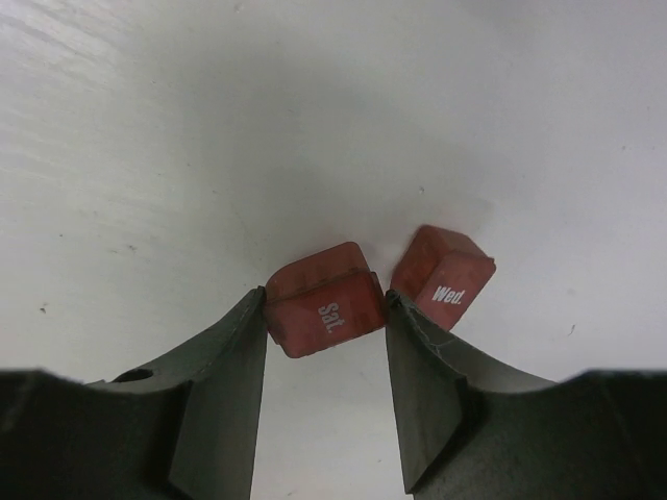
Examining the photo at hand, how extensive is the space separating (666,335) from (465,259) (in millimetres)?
233

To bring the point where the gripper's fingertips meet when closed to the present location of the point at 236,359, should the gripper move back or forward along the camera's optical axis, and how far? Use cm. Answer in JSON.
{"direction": "back", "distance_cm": 5.8}

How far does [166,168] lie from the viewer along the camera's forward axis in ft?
0.398

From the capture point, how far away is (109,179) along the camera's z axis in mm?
119

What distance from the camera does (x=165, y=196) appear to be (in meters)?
0.126

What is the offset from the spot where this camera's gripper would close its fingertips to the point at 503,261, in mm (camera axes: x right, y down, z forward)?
(81, -12, 38)

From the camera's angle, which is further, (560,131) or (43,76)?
(560,131)

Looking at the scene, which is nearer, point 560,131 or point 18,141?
point 18,141

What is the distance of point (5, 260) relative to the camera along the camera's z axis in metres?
0.125

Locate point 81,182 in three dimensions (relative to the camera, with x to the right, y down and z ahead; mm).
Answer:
(-73, -20, 117)

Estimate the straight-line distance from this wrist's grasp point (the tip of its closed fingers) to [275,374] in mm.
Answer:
64

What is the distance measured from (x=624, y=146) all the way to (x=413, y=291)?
10.7 cm

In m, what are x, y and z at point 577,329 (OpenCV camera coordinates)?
(0.147, 0.047, 0.242)

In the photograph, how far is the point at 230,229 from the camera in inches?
5.50

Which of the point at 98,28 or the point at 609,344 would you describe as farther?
the point at 609,344

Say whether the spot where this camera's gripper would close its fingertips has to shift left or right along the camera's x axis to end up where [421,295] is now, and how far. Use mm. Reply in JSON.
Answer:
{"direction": "right", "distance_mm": 35}

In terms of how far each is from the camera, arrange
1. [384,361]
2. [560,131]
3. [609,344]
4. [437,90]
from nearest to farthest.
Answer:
[437,90], [560,131], [384,361], [609,344]

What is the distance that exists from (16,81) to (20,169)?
0.078ft

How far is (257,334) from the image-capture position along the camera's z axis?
120 mm

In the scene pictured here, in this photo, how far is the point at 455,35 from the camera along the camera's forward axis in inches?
4.76

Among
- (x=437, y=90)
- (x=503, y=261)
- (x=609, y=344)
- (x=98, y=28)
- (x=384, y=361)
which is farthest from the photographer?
(x=609, y=344)

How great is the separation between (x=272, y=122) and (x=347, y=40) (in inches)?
1.24

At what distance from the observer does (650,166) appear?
0.176 metres

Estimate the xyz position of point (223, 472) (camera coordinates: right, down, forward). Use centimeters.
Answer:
(-2.2, 4.5, 8.1)

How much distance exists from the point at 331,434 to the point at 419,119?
186 mm

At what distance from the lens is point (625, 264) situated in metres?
0.215

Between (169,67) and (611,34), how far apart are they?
141mm
